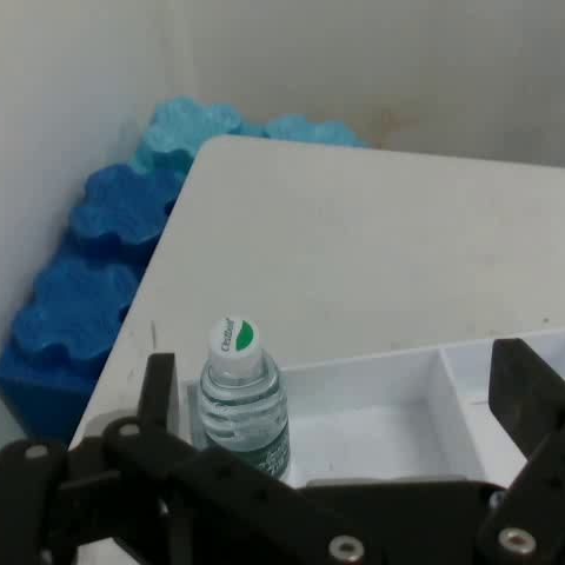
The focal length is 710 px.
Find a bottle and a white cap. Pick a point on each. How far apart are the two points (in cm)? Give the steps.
Bottle: pixel (241, 393), depth ≈ 42.9 cm
White cap: pixel (233, 336), depth ≈ 42.0 cm
Gap across the image ≈ 3.6 cm
Depth gap = 42.9 - 42.0 = 0.9 cm
Total distance = sqrt(gap across the image^2 + depth gap^2) = sqrt(3.6^2 + 0.9^2) = 3.7 cm
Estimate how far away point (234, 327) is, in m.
0.424
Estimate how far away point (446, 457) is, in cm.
54.6
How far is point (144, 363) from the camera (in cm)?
63.0
